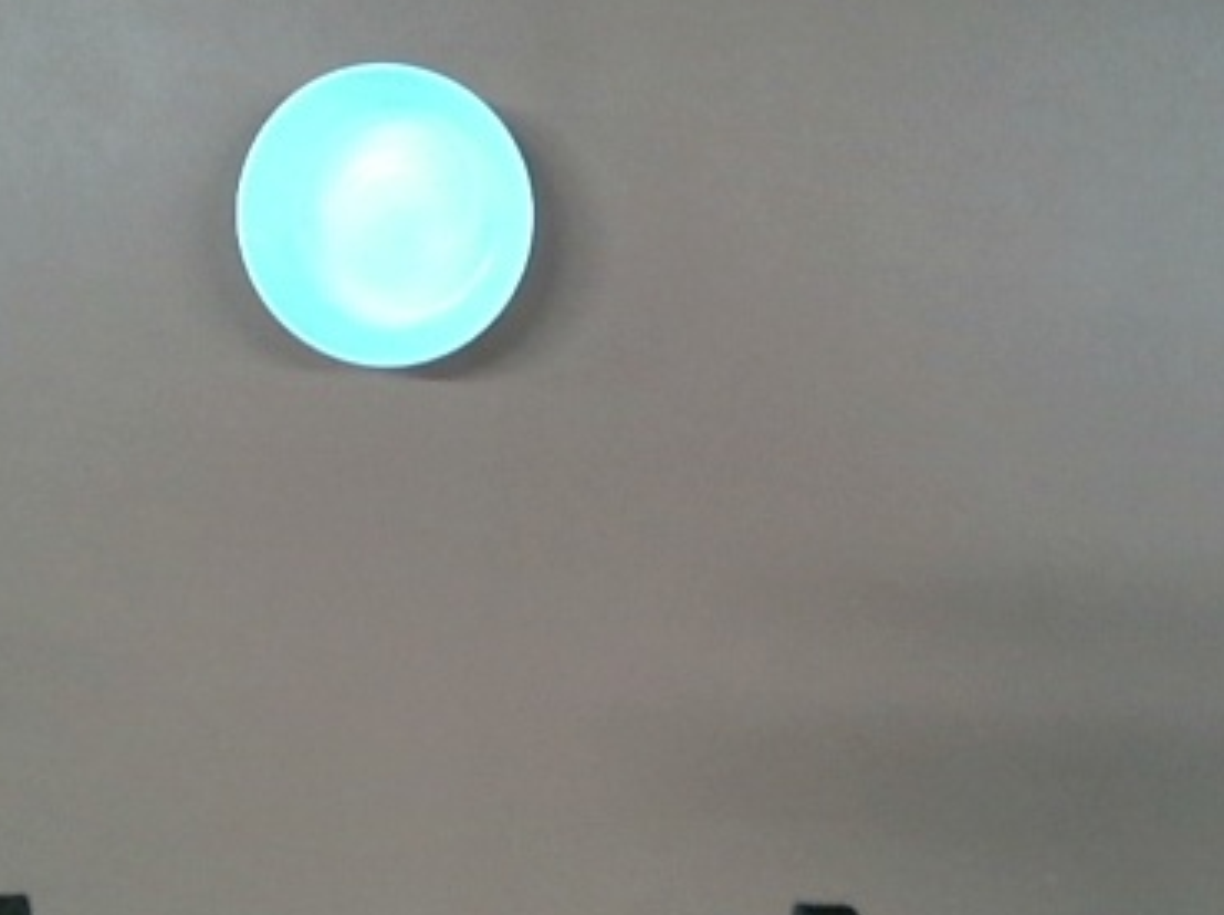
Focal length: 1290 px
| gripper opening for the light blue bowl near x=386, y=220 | 12.0 centimetres |
